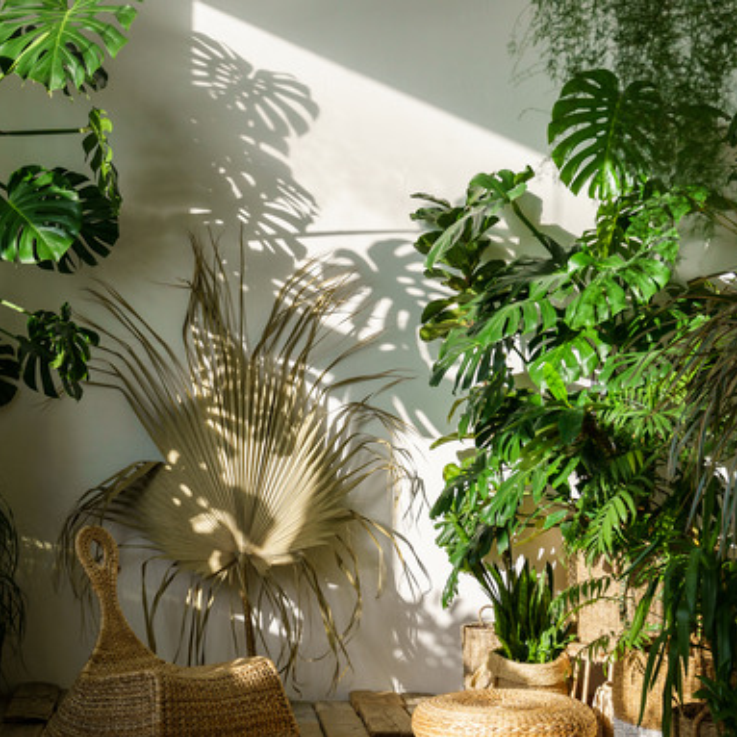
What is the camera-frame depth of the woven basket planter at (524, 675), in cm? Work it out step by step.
Edges: (466, 676), (570, 681)
Real size across the line of sight ≈ 32.5 cm
Size in pixels = √((570 − 466)² + (681 − 676)²) = 104 px
Focal length ≈ 1350 px
Distance = focal length × real size ÷ size in pixels = 1350 × 32.5 ÷ 104 = 421.9 cm
